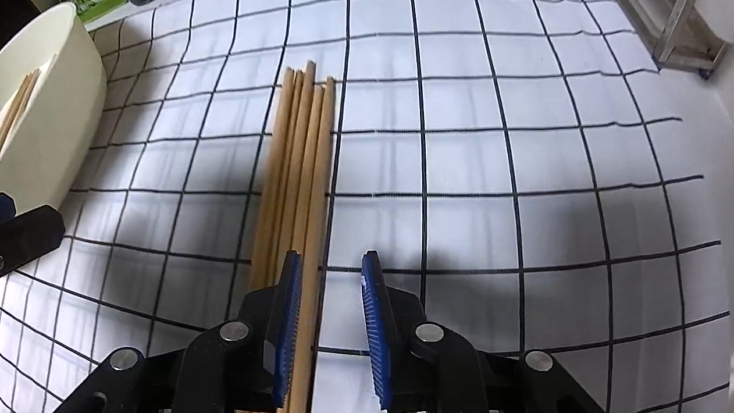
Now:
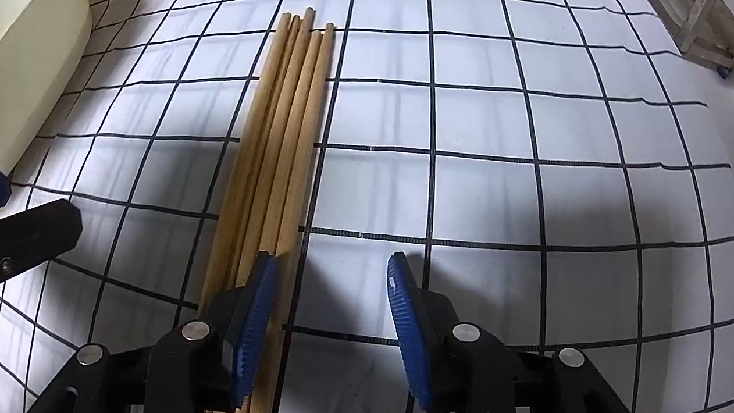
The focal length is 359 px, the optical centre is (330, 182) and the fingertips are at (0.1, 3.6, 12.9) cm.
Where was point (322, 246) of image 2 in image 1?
[337, 282]
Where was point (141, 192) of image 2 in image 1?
[178, 242]
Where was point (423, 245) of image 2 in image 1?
[419, 275]
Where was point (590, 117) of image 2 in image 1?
[565, 147]
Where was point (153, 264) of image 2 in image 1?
[197, 305]
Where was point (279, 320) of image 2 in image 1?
[306, 342]
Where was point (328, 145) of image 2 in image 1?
[336, 195]
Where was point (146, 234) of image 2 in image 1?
[188, 279]
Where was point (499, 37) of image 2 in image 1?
[482, 76]
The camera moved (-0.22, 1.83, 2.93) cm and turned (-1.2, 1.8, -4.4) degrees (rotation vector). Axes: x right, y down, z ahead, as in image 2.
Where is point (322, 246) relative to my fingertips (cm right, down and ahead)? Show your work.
Match in image 1: (337, 282)
Lens distortion: small
With the camera's turn undone = (337, 282) rotated by (1.2, -1.8, 4.4) degrees = (318, 274)
Parallax in y = 274 − 246 = 28 px
Pixels from centre = 274 − 182 = 92 px
Depth = (focal length × move down − pixels from centre × move ahead) ÷ parallax = (359 × 1.83 − 92 × 2.93) ÷ 28 = (656.97 − 269.56) ÷ 28 = 387.41 ÷ 28 = 13.8 cm
Right of the camera = (x − centre x) × depth ÷ focal length = (322 − 330) × 13.8 ÷ 359 = -0.3 cm
Down from the camera = (y − centre y) × depth ÷ focal length = (246 − 182) × 13.8 ÷ 359 = 2.5 cm
From the fingertips = (right, down, depth) − fingertips = (-0.3, 2.5, 13.8) − (0.1, 3.6, 12.9) = (-0.4, -1.1, 0.9) cm
If I closed now, would that point be between the fingertips? maybe
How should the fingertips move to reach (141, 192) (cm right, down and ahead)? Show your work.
Match in image 1: (178, 242)
Lens distortion: too large to triangulate
Estimated depth ≈ 15.8 cm
Right of the camera ≈ -9.3 cm
Down from the camera ≈ 0.5 cm
From the fingertips = (right, down, depth) − fingertips = (-9.3, 0.5, 15.8) − (0.1, 3.6, 12.9) = (-9.4, -3.1, 2.9) cm
If I closed now, would that point be between the fingertips? no
